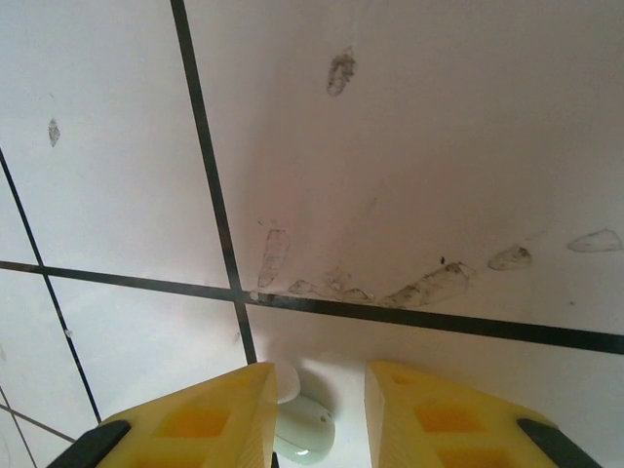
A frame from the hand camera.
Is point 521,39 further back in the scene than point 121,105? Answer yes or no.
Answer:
No
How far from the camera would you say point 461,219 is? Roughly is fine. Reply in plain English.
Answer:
The depth is 3 inches.
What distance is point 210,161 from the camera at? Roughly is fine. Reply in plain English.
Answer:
Looks like 4 inches.
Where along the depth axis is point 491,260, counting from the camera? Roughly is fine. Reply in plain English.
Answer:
3 inches, roughly.
